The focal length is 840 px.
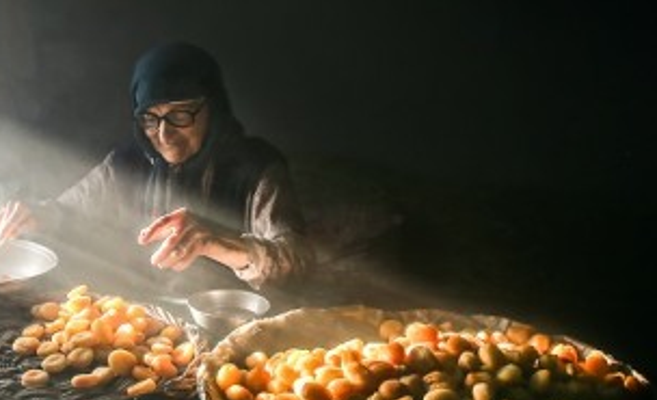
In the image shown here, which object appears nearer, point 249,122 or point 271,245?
point 271,245

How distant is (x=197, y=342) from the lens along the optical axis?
1.70m

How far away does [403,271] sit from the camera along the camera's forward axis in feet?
10.8

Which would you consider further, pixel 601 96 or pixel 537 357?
pixel 601 96

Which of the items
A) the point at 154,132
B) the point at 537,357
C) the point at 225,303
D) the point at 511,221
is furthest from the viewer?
the point at 511,221

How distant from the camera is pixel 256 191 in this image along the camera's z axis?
263 cm

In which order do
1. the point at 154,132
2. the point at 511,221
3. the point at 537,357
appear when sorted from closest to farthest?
the point at 537,357 < the point at 154,132 < the point at 511,221

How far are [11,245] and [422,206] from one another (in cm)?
175

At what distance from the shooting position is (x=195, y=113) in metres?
2.58

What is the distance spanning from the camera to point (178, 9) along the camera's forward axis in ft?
12.4

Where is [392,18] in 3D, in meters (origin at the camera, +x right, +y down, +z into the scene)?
(0.28, -0.79, 3.66)

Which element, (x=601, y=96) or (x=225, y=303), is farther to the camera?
(x=601, y=96)

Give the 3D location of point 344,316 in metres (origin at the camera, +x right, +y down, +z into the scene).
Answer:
(0.03, 0.25, 1.84)

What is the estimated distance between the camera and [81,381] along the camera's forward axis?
1512mm

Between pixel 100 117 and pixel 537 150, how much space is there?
1.98m

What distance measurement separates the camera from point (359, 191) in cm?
346

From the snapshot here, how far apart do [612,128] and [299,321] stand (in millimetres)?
2242

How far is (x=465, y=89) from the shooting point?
144 inches

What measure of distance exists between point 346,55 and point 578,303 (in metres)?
1.39

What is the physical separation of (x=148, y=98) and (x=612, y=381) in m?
1.53

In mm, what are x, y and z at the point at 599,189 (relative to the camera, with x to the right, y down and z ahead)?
(1102, -55, 3625)

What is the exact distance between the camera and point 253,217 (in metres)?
2.59

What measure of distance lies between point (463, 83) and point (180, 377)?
7.93ft
